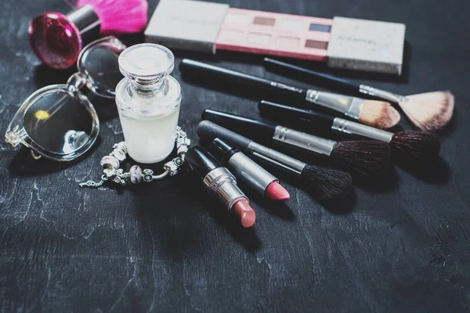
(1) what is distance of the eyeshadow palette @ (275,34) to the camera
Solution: 67.9 centimetres
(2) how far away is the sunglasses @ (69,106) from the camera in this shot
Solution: 60.3 centimetres
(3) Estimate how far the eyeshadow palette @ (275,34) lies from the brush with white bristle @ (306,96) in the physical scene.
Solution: 7.7 centimetres
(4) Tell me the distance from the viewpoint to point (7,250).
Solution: 53.0 centimetres
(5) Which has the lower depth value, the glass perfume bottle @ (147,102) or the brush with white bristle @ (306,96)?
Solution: The glass perfume bottle
